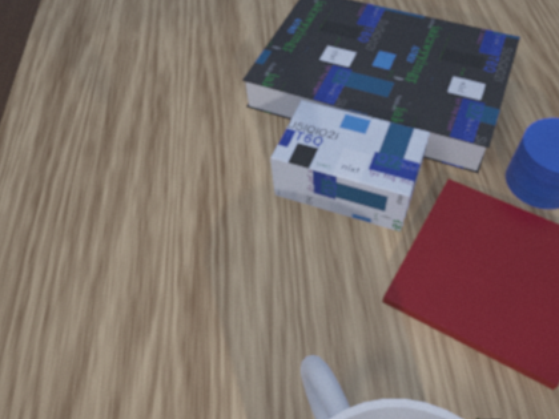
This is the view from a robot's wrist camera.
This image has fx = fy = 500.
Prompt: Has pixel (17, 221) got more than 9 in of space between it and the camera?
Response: yes

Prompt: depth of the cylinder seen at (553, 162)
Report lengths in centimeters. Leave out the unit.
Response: 32.6

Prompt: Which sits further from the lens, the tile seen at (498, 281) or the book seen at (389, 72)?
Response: book

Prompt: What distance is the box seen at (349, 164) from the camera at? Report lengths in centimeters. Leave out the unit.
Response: 33.1

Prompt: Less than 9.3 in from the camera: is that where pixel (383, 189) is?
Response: no

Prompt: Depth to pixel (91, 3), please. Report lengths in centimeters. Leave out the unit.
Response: 52.8

